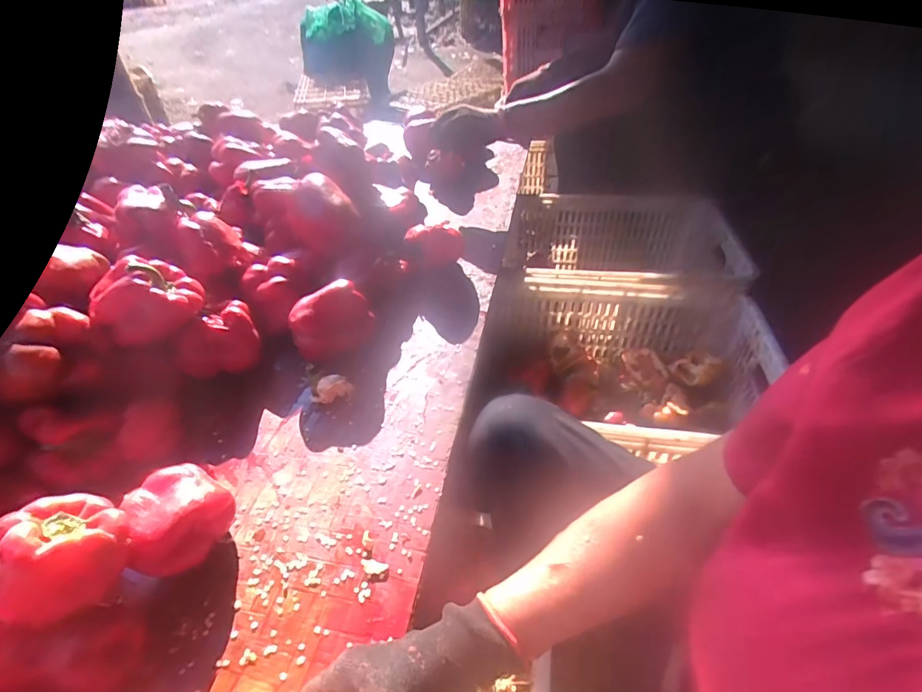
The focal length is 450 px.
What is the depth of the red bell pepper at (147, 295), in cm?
53.5
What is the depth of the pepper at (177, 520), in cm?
42.0
